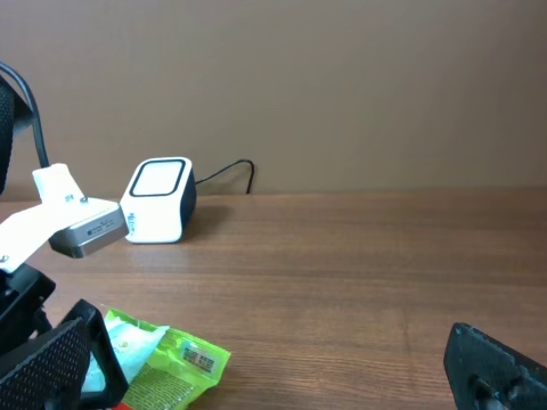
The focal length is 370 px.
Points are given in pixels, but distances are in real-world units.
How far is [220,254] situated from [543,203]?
462mm

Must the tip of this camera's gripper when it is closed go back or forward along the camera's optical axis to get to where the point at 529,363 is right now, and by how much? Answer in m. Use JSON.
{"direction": "back", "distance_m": 0.025}

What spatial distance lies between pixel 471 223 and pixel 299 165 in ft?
0.89

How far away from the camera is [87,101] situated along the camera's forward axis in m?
0.62

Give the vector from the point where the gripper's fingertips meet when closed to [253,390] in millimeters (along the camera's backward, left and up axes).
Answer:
(-200, 14, -114)

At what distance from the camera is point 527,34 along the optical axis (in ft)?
1.62

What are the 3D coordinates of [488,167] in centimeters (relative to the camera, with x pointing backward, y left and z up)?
(-58.2, -33.8, 5.8)

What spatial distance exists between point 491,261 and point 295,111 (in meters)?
0.34

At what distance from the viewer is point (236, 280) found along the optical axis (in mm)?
427

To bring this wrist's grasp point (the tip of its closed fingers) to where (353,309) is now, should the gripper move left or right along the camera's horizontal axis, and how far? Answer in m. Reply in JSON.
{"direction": "right", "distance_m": 0.082}

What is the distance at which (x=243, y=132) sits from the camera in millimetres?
608

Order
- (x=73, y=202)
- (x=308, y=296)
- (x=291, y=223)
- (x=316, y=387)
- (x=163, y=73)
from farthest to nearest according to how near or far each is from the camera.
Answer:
(x=163, y=73) > (x=291, y=223) > (x=308, y=296) > (x=316, y=387) > (x=73, y=202)

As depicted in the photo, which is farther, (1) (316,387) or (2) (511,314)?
(2) (511,314)

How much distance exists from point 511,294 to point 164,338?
331 millimetres

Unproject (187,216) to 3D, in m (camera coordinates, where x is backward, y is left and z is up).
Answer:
(-0.538, 0.125, -0.017)

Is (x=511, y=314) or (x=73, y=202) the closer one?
(x=73, y=202)

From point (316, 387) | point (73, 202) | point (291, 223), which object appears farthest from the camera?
point (291, 223)

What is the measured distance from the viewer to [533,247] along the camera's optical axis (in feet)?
1.43

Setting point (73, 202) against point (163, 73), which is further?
point (163, 73)

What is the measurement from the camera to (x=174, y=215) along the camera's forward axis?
1.645 feet

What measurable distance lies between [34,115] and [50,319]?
284mm

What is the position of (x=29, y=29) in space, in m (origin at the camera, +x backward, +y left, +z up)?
(-0.574, 0.388, 0.279)

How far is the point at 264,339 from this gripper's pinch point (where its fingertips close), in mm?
263

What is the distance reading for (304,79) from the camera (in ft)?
1.83

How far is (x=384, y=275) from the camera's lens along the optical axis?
1.353 ft

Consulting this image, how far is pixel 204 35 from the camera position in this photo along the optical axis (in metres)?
0.55

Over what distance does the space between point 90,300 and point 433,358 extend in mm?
359
